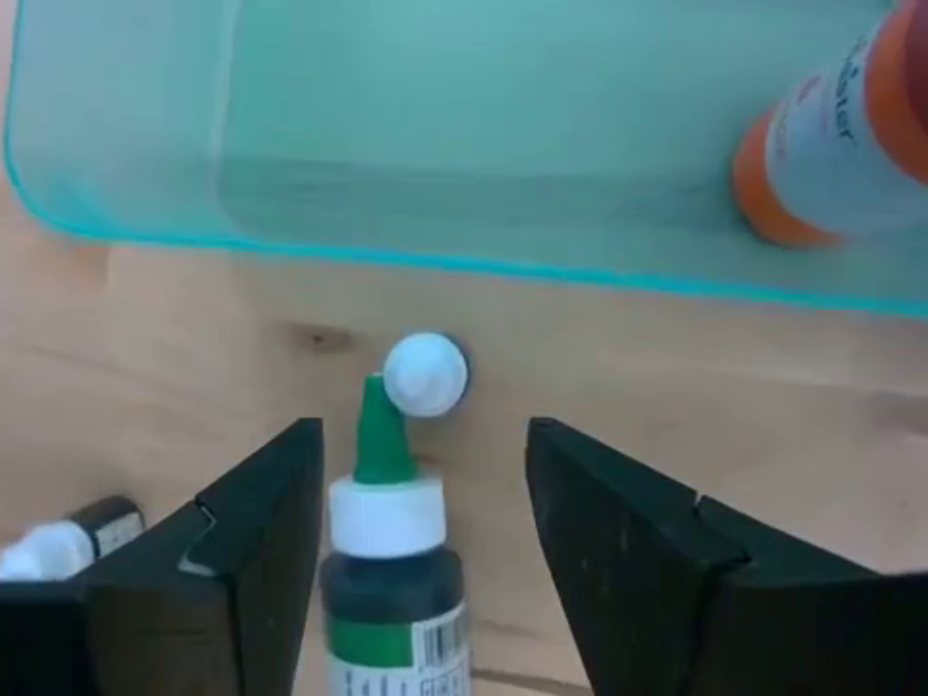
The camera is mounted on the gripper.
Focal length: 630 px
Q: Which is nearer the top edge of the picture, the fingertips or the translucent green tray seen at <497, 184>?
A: The translucent green tray seen at <497, 184>.
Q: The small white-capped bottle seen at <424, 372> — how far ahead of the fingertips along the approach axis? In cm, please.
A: 3.0
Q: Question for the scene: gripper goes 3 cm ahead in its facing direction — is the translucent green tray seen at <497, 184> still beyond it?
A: Yes.
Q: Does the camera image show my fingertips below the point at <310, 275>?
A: Yes.
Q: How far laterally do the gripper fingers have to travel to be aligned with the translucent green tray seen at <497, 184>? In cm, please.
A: 1.9 to the right
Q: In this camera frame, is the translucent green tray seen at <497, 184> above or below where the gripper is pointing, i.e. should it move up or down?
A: up
